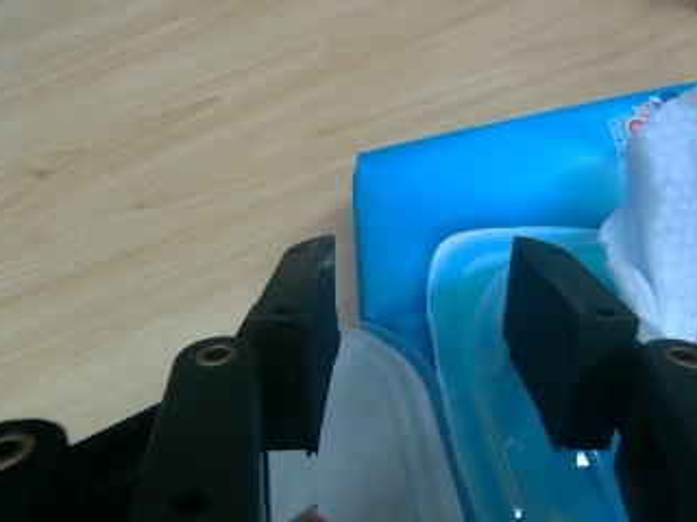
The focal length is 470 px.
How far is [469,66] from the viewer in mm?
247

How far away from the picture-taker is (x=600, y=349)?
73 mm

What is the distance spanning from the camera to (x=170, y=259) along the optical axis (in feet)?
0.676

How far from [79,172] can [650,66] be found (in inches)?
11.53

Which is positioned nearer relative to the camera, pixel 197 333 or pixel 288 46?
pixel 197 333

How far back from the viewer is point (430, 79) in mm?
246

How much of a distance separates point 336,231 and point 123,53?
19.0 centimetres

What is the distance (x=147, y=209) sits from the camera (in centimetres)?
22.2

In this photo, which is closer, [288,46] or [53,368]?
[53,368]

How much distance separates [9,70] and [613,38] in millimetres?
346

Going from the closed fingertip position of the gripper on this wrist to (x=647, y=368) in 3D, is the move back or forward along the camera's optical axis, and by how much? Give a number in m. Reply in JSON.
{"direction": "back", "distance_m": 0.048}

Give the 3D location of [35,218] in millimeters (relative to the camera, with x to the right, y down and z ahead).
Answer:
(-144, -20, 227)

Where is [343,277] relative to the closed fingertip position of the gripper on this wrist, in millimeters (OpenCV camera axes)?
(-19, -1, 78)

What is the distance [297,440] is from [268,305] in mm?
23

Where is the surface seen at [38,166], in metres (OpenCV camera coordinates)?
(-0.155, -0.047, 0.246)

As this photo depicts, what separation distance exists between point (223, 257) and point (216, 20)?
175mm

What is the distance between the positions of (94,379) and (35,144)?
0.144 meters

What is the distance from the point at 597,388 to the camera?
0.075 metres

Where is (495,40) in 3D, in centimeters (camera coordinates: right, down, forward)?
(8.1, -12.2, 25.6)

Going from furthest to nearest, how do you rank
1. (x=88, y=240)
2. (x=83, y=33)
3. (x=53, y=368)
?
(x=83, y=33) → (x=88, y=240) → (x=53, y=368)

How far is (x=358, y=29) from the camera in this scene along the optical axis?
0.274 metres

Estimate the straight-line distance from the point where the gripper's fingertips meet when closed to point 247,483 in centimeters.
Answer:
7.0

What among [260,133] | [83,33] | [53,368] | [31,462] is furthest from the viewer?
[83,33]

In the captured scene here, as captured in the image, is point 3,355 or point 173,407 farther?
point 3,355

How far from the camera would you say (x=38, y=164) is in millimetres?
246

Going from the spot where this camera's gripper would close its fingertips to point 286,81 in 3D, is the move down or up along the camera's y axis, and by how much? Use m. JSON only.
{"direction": "up", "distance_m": 0.105}

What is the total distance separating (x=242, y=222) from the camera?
0.694 ft
